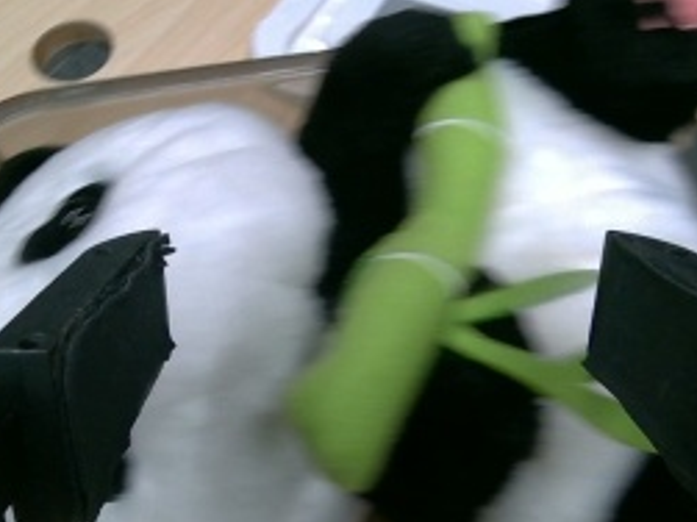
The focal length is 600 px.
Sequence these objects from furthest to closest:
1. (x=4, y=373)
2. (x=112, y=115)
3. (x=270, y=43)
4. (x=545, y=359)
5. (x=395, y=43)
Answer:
1. (x=270, y=43)
2. (x=112, y=115)
3. (x=395, y=43)
4. (x=545, y=359)
5. (x=4, y=373)

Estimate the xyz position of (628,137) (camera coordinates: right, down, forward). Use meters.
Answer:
(0.072, -0.032, 0.156)

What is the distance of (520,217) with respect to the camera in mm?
143

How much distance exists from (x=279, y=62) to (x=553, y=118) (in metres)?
0.09

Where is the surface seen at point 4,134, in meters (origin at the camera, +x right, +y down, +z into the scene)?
(-0.106, -0.039, 0.181)

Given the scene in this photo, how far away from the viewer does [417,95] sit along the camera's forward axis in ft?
0.49

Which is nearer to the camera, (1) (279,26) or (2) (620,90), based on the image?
(2) (620,90)

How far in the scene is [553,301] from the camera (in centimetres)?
13.2

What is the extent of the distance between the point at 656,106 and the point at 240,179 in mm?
104

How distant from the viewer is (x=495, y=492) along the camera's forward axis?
0.14 metres

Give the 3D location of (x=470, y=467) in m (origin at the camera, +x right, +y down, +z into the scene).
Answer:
(0.027, 0.046, 0.137)

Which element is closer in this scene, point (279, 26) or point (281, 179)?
point (281, 179)

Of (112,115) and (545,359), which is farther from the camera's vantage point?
(112,115)

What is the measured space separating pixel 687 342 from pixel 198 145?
0.11 meters

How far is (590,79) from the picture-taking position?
0.500 ft

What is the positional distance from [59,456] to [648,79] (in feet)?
0.48

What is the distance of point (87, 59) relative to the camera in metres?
0.37

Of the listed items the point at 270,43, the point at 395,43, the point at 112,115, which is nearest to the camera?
the point at 395,43

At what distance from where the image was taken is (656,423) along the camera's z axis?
84 millimetres

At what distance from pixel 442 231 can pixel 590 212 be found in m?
0.04

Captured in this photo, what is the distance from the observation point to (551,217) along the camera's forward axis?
142 millimetres

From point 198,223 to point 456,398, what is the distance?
0.225 ft

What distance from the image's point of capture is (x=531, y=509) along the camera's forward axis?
5.37 inches
